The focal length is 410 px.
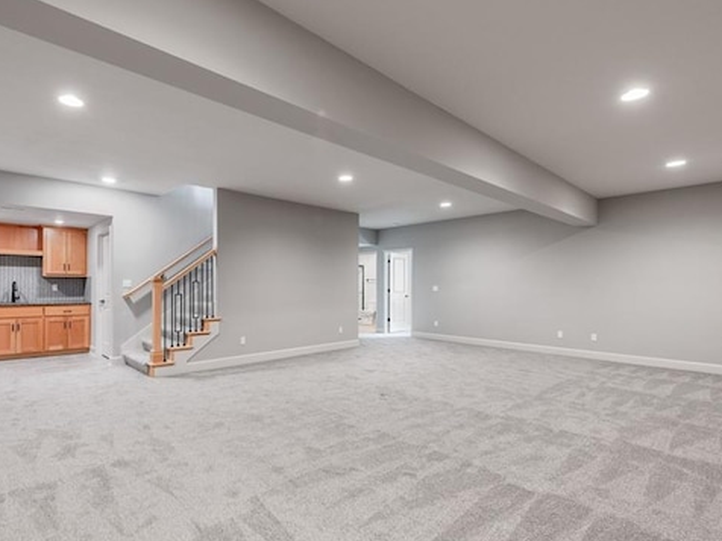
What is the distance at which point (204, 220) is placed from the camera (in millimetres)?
7154

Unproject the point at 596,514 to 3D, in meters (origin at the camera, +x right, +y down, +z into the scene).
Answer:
(1.25, 1.32, 2.31)

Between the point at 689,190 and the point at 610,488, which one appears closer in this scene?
the point at 610,488

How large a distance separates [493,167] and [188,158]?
3281 millimetres

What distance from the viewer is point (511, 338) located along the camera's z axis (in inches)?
325

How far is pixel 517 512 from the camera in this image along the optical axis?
227 centimetres

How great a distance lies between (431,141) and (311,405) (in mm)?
2707

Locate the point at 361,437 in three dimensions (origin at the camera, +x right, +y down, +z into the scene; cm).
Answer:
(-1, 134, 325)

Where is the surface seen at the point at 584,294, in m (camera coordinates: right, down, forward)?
(3.75, 0.43, 7.39)

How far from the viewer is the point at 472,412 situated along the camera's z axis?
3.98 m

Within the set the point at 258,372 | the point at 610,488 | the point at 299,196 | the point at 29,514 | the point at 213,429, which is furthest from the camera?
the point at 299,196

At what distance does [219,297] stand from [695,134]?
5.79 metres

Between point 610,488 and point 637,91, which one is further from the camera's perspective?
point 637,91

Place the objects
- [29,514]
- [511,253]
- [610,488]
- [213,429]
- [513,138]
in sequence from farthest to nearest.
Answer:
[511,253]
[513,138]
[213,429]
[610,488]
[29,514]

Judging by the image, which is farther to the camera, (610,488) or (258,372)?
(258,372)

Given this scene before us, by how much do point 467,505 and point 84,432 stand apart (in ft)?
9.73

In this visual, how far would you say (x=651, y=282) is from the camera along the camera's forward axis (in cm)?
673

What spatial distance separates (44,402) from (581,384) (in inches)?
241

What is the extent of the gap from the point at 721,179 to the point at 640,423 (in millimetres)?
4168

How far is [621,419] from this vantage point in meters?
3.97

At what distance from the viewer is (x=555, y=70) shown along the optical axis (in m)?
2.96

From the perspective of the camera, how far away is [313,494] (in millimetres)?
2328

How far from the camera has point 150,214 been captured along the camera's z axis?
20.7 ft
